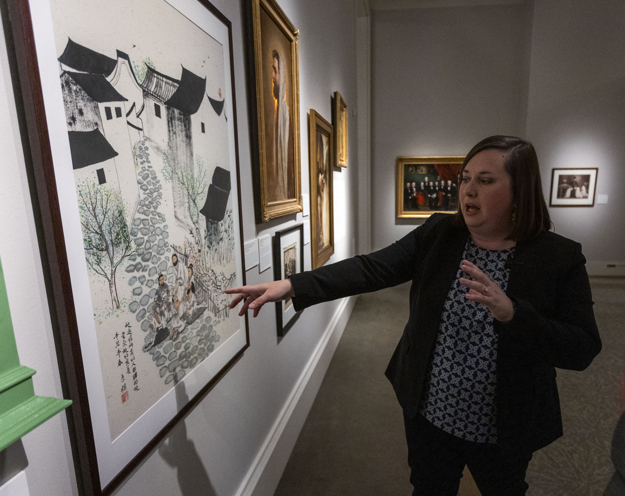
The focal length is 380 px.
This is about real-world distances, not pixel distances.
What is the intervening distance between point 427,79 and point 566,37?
230 centimetres

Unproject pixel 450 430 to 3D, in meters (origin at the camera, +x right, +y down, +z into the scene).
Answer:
(0.55, 0.73, 1.51)

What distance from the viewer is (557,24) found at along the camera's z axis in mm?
6395

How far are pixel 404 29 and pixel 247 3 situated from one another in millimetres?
6252

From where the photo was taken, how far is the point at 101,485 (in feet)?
3.16

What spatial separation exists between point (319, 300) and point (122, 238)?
72 centimetres

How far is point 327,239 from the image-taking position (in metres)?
3.87

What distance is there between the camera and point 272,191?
6.97ft

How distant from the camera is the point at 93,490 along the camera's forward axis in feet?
3.05

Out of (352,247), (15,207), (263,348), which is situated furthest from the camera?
(352,247)

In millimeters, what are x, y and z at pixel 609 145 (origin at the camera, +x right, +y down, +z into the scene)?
(5264, -1815, 6719)

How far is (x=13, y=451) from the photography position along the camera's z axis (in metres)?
0.75

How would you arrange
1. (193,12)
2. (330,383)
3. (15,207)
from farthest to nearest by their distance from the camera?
1. (330,383)
2. (193,12)
3. (15,207)

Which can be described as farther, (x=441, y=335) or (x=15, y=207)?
(x=441, y=335)

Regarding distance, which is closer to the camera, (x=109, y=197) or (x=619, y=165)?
(x=109, y=197)

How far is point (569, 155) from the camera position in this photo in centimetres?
680

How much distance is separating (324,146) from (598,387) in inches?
128

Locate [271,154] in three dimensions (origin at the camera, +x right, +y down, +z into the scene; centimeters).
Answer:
(-23, -52, 211)

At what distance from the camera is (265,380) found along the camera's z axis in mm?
2219

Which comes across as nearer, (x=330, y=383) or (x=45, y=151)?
(x=45, y=151)

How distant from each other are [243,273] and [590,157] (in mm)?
7510

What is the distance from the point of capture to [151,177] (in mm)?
1124

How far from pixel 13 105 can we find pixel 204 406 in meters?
1.22
